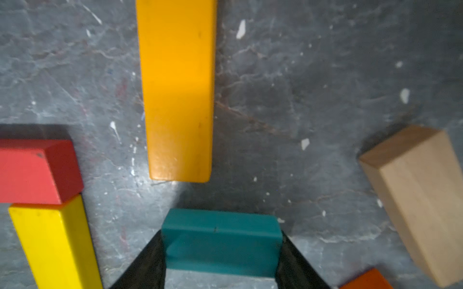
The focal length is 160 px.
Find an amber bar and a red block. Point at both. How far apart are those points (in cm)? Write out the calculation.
Amber bar: at (177, 88), depth ~ 6.8 cm
Red block: at (37, 172), depth ~ 8.0 cm
Difference in the image plane ~ 8.0 cm
Depth difference = 8.0 - 6.8 = 1.2 cm
Distance = sqrt(difference in the image plane**2 + depth difference**2) = sqrt(8.0**2 + 1.2**2) = 8.1 cm
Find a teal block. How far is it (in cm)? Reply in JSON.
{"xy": [220, 243], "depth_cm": 8.4}
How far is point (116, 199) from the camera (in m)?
0.100
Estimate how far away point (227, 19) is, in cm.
7.3
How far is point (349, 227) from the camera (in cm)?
10.2
